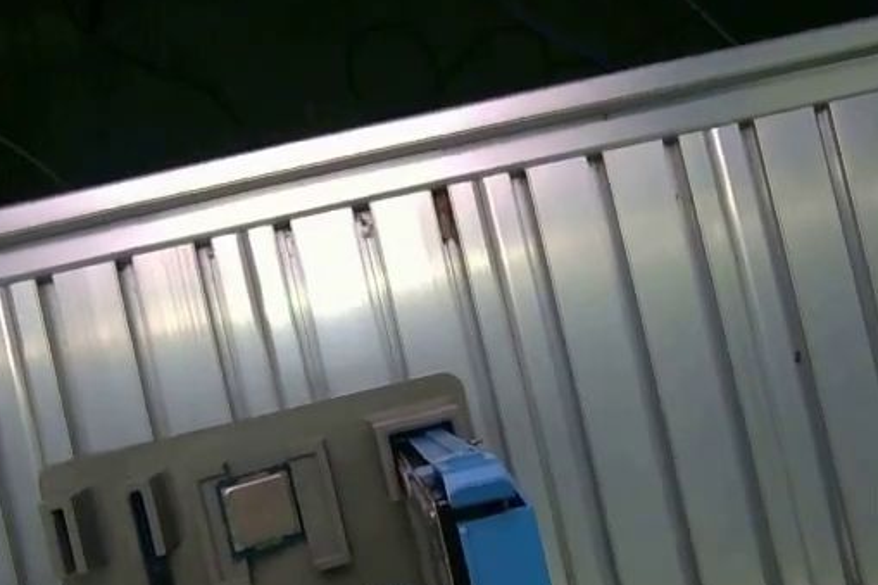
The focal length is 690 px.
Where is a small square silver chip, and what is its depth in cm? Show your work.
Position in the image: (261, 508)
Opposite edges: (252, 475), (270, 546)
Apparent span = √((270 - 252)² + (546 - 475)²) = 73 px
Physical span ≈ 3.4 cm
Depth = focal length × physical span / apparent span = 690 × 3.4 / 73 = 32.1 cm
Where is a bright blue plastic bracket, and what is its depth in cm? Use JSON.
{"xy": [485, 528], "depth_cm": 17.6}
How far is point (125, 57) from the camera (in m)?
1.159
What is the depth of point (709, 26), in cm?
118.8
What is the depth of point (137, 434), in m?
0.334
